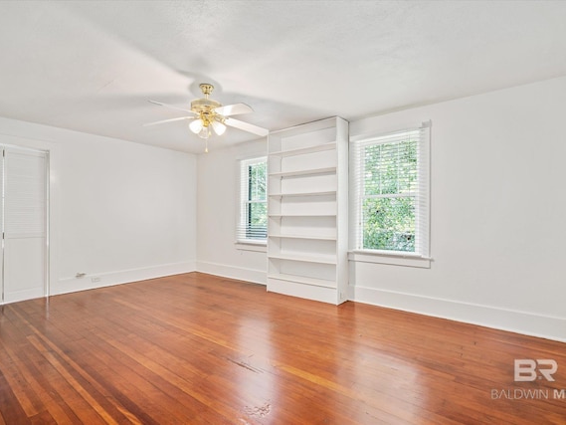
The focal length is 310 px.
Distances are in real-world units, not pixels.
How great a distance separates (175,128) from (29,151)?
2235mm

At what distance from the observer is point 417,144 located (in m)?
3.93

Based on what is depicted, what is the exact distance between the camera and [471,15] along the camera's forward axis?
2.07 m

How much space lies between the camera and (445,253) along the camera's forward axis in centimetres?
367

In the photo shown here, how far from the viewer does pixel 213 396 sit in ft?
7.04

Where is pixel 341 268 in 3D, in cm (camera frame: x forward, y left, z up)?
(437, -85, -81)

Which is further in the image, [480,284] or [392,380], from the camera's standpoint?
[480,284]

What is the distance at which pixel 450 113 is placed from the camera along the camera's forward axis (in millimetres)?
3647

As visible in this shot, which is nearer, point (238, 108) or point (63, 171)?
point (238, 108)

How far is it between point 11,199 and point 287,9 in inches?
198

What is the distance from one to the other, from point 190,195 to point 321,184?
11.3 feet

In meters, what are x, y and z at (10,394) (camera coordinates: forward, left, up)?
(2.24, 1.92, -1.29)

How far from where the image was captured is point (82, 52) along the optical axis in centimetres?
266

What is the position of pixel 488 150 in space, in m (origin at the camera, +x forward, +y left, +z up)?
(3.37, -2.34, 0.70)

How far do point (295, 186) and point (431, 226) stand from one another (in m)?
2.25

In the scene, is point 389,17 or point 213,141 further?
point 213,141

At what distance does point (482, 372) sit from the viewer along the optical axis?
2.37 meters

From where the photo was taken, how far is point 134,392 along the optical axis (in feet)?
7.26

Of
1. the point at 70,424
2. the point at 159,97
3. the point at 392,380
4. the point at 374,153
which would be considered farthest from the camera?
the point at 374,153

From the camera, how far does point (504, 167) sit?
3.27 m

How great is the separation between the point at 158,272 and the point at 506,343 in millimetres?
5848

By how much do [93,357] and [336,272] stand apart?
2942 millimetres

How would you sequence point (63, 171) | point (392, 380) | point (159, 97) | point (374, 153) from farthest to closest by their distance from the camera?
point (63, 171) > point (374, 153) > point (159, 97) > point (392, 380)
